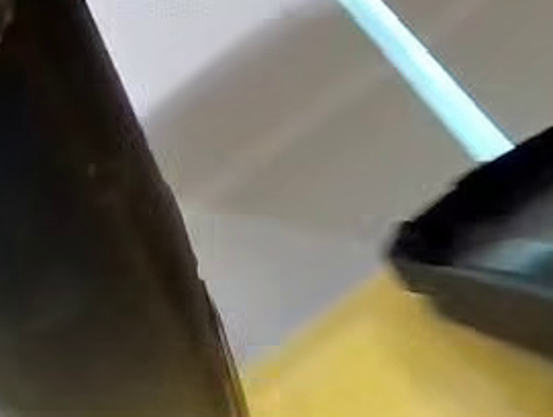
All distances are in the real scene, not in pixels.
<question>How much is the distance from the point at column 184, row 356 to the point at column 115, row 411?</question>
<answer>~11 mm</answer>
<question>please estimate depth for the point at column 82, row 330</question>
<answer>~64 mm</answer>
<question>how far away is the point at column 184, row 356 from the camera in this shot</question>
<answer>~73 mm</answer>
